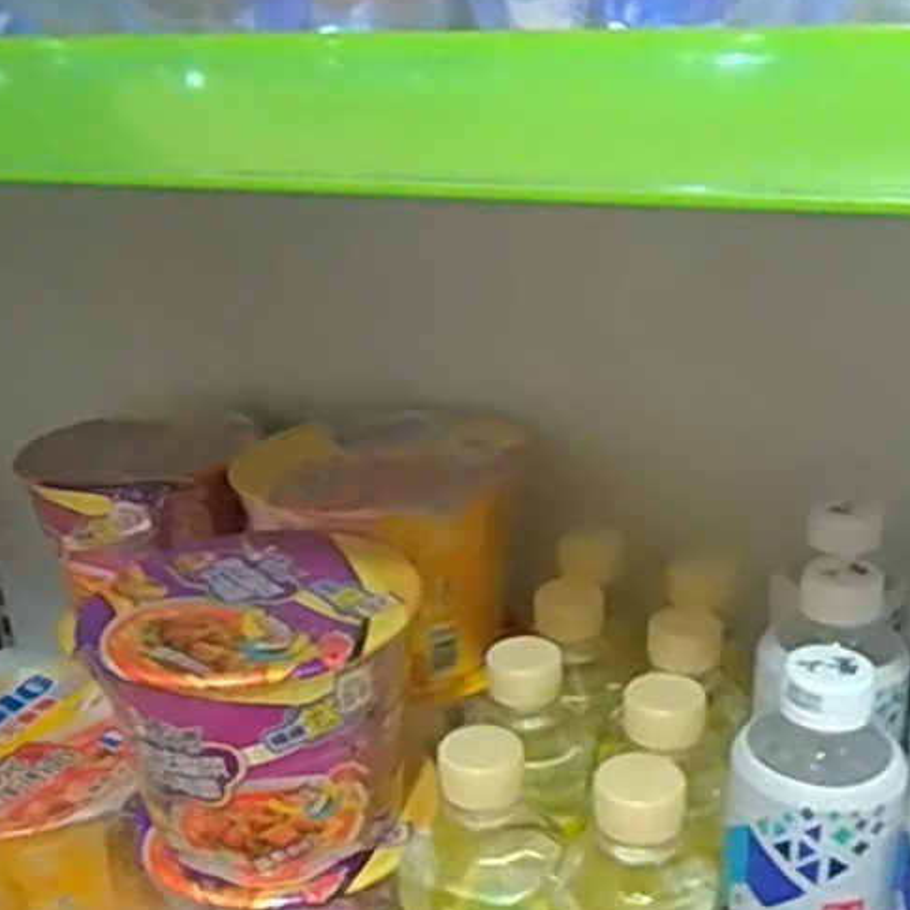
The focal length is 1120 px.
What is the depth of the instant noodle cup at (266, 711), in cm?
47.3
